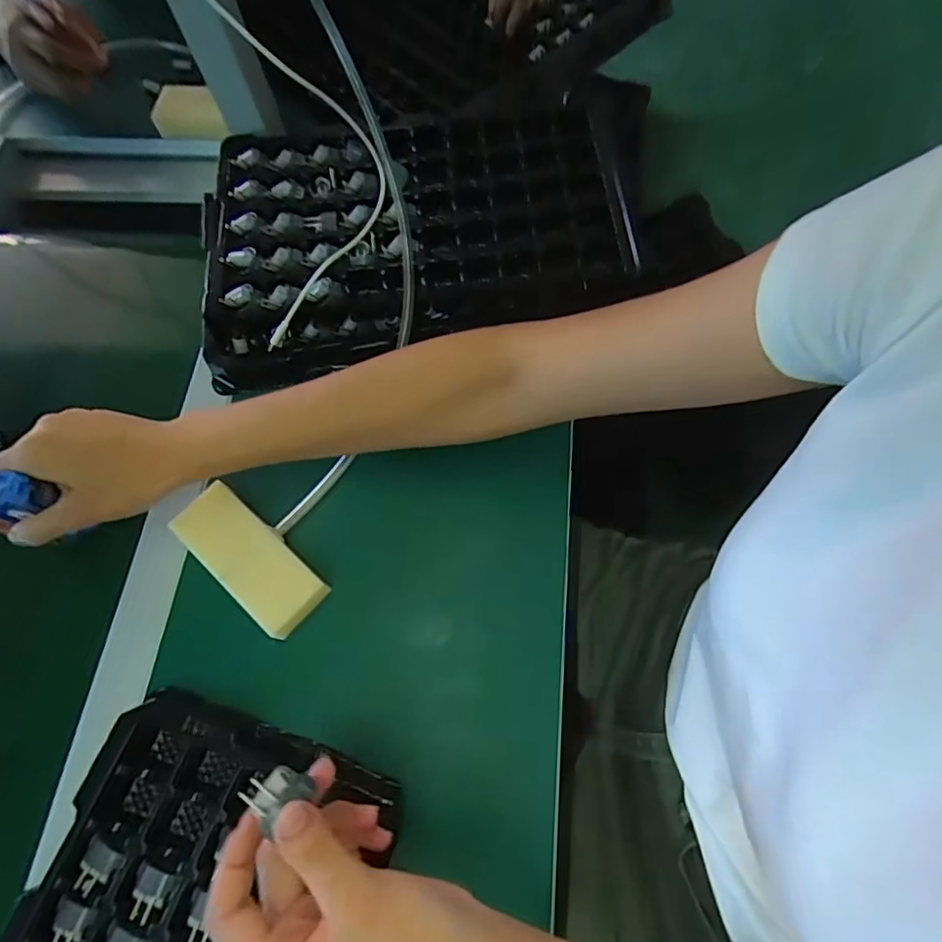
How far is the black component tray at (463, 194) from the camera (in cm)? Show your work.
Edge pixels: (206, 271), (638, 202)
True size ≈ 38.4 cm
Apparent size = √((638 − 206)² + (271 − 202)²) = 437 px
Focal length ≈ 570 px
Depth = focal length × true size ÷ apparent size = 570 × 38.4 ÷ 437 = 50.1 cm
